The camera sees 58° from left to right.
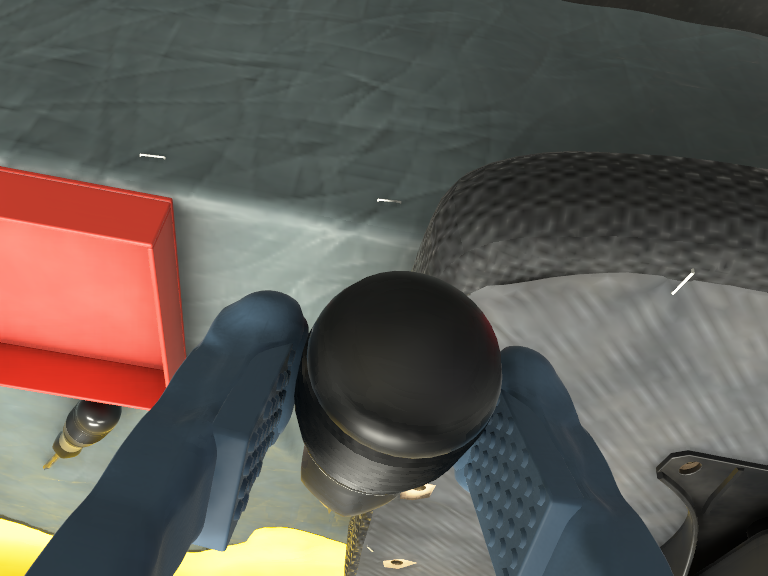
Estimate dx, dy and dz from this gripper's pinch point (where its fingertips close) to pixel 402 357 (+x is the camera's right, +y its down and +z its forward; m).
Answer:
(0.003, -0.009, -0.029)

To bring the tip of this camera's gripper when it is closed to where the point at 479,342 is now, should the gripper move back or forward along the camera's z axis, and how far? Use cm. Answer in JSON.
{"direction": "back", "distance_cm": 2.4}

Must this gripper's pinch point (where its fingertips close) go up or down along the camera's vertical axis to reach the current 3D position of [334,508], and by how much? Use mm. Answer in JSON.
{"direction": "down", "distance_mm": 27}

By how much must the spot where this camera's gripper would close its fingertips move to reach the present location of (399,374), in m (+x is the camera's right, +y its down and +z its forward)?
(0.003, -0.006, -0.030)

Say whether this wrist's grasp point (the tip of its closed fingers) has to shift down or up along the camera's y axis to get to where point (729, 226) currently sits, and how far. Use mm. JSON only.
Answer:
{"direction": "up", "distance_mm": 40}

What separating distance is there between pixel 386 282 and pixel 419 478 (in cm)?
3.3

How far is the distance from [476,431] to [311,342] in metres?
0.030

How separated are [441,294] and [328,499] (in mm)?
57

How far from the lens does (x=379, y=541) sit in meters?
0.430

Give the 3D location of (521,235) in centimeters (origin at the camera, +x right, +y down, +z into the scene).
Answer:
(4.6, -1.8, 23.2)

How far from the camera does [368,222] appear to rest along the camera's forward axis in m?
0.312

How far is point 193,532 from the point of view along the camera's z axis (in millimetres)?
96

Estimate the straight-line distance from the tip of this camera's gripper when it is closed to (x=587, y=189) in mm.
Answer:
132

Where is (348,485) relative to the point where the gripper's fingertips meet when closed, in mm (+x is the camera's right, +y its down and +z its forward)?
(-6, 16, -11)

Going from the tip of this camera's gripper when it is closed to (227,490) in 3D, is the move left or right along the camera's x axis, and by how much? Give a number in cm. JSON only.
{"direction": "left", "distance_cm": 2.2}

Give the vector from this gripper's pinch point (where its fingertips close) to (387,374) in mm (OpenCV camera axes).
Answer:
(1, -6, -31)

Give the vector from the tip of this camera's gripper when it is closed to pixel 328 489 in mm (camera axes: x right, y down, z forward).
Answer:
(-11, 23, 9)

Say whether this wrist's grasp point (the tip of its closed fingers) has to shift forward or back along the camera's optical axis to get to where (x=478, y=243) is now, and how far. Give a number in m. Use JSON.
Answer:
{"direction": "forward", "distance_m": 0.103}

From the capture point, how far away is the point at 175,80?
0.354 meters

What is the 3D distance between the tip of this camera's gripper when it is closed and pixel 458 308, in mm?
29
